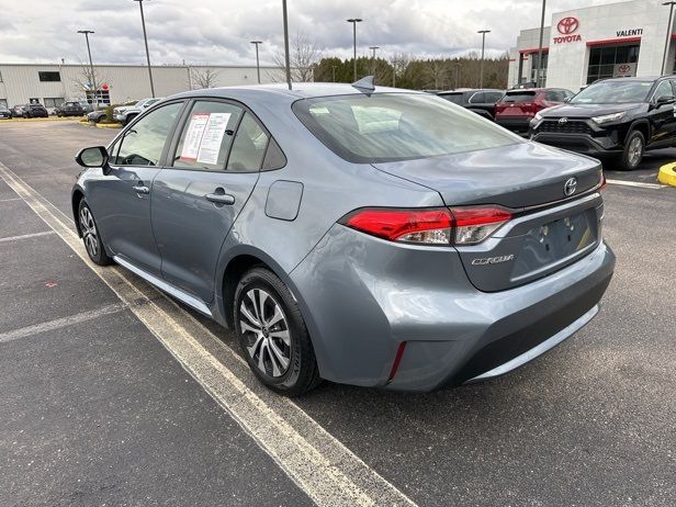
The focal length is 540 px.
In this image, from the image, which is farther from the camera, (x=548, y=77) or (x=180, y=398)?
(x=548, y=77)

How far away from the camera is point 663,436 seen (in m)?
2.48

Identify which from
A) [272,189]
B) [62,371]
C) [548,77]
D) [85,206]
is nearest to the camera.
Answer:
[272,189]

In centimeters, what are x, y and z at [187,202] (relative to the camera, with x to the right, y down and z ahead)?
(-89, -30, 320)

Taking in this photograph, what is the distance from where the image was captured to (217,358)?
3360 mm

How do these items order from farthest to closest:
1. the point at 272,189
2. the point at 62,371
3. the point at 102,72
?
1. the point at 102,72
2. the point at 62,371
3. the point at 272,189

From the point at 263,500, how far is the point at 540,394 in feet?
5.06

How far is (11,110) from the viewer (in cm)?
5888

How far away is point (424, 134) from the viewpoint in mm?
2932

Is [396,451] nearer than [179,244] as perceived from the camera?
Yes

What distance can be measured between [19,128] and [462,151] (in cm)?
3972

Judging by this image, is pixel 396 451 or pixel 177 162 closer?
pixel 396 451

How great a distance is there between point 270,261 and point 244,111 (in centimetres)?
97

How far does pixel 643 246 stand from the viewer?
5366mm

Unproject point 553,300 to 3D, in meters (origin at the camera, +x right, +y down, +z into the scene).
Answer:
(0.96, 0.21, 2.41)

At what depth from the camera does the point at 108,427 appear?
2695 millimetres

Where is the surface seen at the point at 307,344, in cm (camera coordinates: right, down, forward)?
(-14, 43, 256)

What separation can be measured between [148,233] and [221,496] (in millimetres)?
2062

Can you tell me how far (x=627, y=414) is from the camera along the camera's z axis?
2655mm

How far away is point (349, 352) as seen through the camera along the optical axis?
2.35 m

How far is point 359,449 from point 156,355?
1595 millimetres

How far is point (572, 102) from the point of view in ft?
34.3

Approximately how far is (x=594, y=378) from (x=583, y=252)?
770 mm
